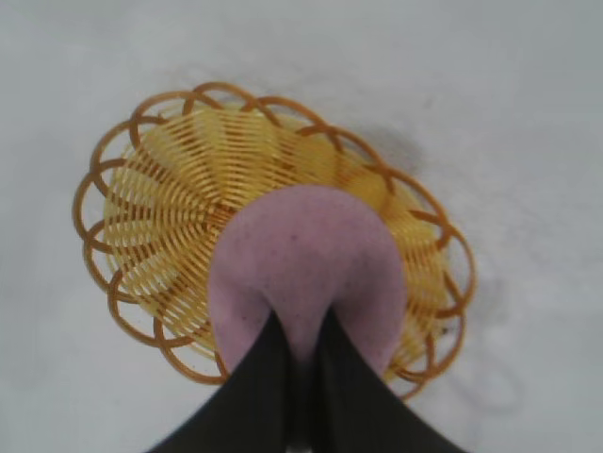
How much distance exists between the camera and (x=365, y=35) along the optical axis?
231mm

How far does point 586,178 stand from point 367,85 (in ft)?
0.361

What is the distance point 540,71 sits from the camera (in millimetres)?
227

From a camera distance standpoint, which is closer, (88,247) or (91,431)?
(88,247)

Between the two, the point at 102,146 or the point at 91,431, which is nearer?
the point at 102,146

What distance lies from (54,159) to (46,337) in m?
0.091

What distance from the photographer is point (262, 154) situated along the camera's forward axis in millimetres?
215

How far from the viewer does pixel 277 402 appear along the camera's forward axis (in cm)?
7.9

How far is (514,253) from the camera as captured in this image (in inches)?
9.02

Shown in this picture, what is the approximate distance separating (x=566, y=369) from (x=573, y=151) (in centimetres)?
10.2

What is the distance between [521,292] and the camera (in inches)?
9.03

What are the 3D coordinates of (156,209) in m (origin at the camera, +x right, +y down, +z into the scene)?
(-0.068, -0.003, 0.222)

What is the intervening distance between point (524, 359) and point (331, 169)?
12.9 centimetres

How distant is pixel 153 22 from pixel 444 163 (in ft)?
0.512

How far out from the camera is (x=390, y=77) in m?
0.231

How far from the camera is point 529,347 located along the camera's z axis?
0.230 m

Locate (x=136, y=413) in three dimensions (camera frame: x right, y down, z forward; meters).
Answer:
(-0.085, 0.100, 0.247)

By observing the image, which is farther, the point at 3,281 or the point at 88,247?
the point at 3,281

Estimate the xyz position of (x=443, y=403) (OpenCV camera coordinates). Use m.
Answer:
(0.067, 0.090, 0.234)

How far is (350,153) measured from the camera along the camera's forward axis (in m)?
0.200

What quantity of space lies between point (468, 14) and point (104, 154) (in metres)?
0.187
